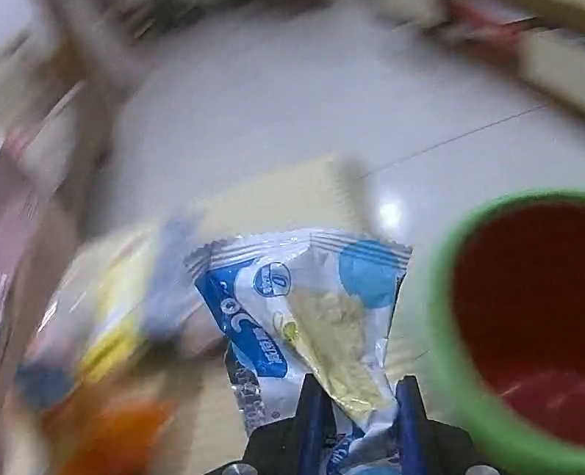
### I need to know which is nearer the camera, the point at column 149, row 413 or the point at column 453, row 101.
The point at column 149, row 413, I think.

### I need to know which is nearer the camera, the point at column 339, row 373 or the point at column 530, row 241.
The point at column 339, row 373, I think.

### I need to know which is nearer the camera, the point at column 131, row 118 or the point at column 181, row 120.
The point at column 181, row 120, I think.

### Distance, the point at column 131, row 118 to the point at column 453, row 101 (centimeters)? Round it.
It's about 173 cm.

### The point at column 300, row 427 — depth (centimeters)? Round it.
10 cm.

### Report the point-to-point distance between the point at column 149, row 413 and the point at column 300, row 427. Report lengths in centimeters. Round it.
Best guess: 24 cm.

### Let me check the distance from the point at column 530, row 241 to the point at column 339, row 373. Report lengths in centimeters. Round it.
29 cm

